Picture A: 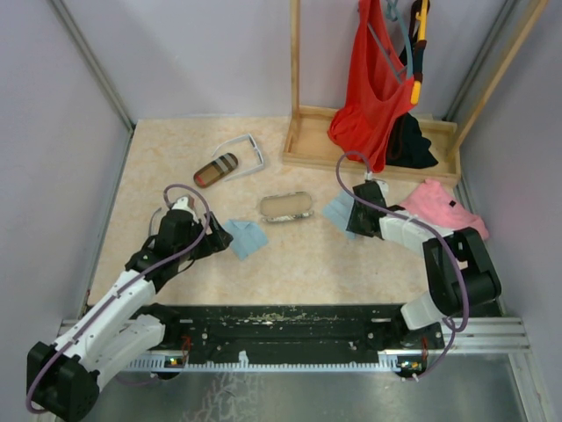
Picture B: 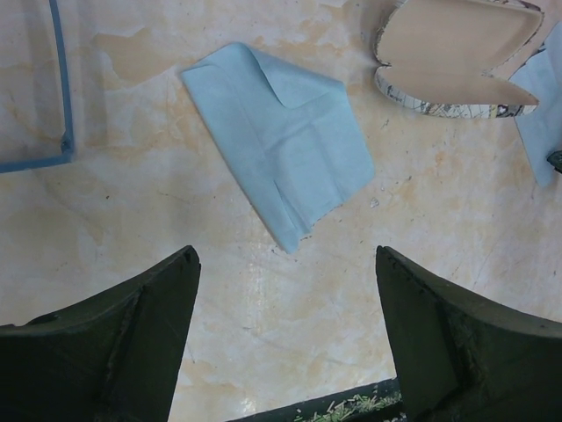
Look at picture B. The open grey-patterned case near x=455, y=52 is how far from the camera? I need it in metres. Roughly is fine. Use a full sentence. The distance between the lens and the open grey-patterned case near x=455, y=52 is 0.30 m.
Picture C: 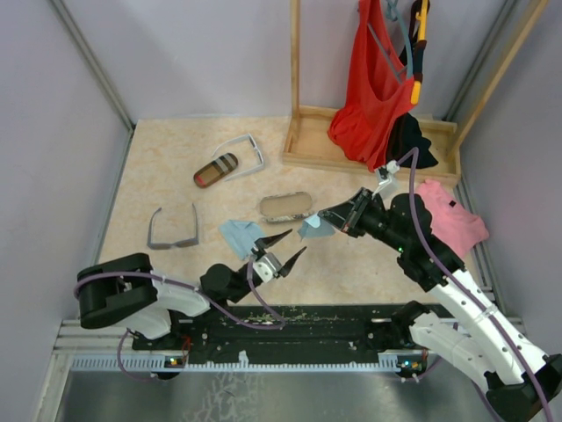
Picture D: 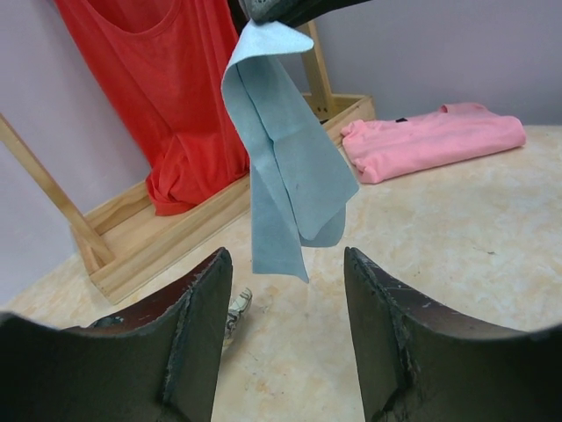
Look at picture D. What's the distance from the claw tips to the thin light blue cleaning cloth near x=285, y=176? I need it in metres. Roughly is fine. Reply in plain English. Straight-line range from the fingertips to the thin light blue cleaning cloth near x=285, y=176: 0.04 m.
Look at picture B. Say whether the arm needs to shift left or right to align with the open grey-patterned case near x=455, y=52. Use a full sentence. To bring the tool in line with the open grey-patterned case near x=455, y=52, nudge it right.
